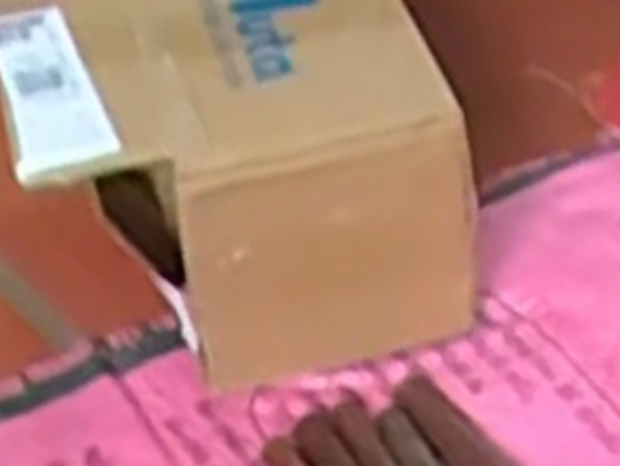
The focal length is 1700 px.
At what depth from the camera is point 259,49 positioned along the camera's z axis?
877 millimetres

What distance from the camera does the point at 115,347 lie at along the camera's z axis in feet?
3.122

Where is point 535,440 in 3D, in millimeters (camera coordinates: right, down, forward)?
(114, 106, 861)

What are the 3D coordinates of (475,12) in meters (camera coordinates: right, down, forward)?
(0.118, -0.158, 1.216)

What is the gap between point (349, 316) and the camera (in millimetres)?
891

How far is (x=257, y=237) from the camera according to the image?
0.846m

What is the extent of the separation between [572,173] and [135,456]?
0.313 metres

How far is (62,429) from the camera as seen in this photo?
0.895m

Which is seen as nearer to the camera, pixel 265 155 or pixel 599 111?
pixel 265 155

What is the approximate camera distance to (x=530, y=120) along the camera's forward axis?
1.093 meters

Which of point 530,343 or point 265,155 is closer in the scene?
point 265,155

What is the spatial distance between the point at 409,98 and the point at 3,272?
12.18 inches

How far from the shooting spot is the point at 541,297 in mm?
936

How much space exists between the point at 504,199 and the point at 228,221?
23.0 cm

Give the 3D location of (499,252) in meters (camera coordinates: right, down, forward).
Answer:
(0.107, 0.011, 0.954)

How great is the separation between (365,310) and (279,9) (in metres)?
0.163

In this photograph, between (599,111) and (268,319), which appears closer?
(268,319)

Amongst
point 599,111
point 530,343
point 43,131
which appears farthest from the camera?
point 599,111

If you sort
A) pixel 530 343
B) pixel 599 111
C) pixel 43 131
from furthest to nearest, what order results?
1. pixel 599 111
2. pixel 530 343
3. pixel 43 131

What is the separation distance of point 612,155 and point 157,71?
298 millimetres

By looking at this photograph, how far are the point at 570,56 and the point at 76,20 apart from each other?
42.1 cm

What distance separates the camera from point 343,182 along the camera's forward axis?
0.829 meters

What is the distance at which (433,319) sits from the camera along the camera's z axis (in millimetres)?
906
